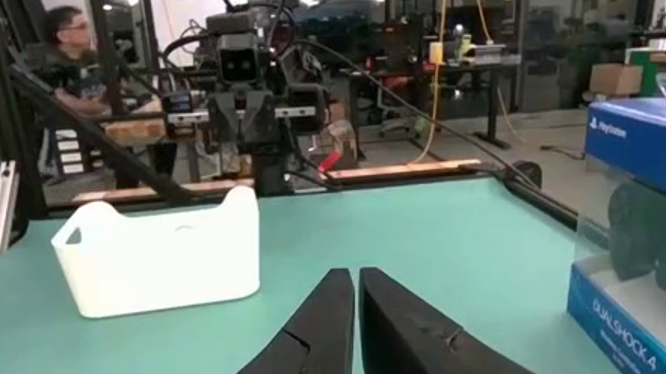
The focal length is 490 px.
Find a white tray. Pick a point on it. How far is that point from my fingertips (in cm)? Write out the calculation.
Where the fingertips would meet: pixel (363, 293), depth: about 10.9 cm
White tray: pixel (157, 261), depth: about 45.3 cm
Ahead = object depth - fingertip depth = 45.3 - 10.9 = 34.4 cm
Right of the fingertips: about -15.7 cm
Down from the fingertips: about 3.0 cm
Total distance = sqrt(ahead^2 + right^2 + down^2) = sqrt(34.4^2 + (-15.7)^2 + 3.0^2) = 37.9 cm
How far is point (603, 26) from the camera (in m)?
4.615
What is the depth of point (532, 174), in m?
0.761
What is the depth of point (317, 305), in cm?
8.5
